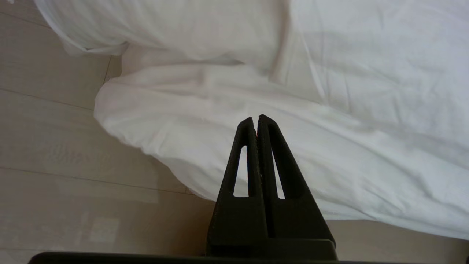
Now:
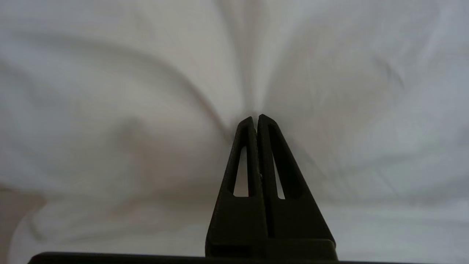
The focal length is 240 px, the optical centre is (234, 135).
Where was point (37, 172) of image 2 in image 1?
[126, 54]
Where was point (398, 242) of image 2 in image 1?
[335, 161]
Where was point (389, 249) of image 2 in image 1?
[329, 164]
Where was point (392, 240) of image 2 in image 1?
[332, 159]
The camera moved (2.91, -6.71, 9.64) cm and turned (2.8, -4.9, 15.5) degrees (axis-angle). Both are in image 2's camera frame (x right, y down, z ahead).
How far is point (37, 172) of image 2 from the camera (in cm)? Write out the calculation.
Match in image 1: (126, 54)
Lens distortion: small
Corrected for the turn = (126, 54) rotated by (-2.8, 4.9, -15.5) degrees = (136, 97)
Parallax in x = 136 - 37 = 99 px
Pixels from centre = 136 - 234 = -98 px
Depth = (focal length × move right - pixels from centre × move ahead) / parallax = (240 × 2.91 - (-98) × 9.64) / 99 = (698.4 - (-944.72)) / 99 = 1643.12 / 99 = 16.6 cm
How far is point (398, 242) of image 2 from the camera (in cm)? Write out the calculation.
Match in image 1: (335, 161)
Lens distortion: small
Corrected for the turn = (335, 161) rotated by (-2.8, 4.9, -15.5) degrees = (365, 142)
Parallax in y = 142 - 242 = -100 px
Pixels from centre = 142 - 135 = 7 px
Depth = (focal length × move down - pixels from centre × move ahead) / parallax = (240 × (-6.71) - 7 × 9.64) / (-100) = (-1610.4 - 67.48) / (-100) = -1677.88 / (-100) = 16.8 cm
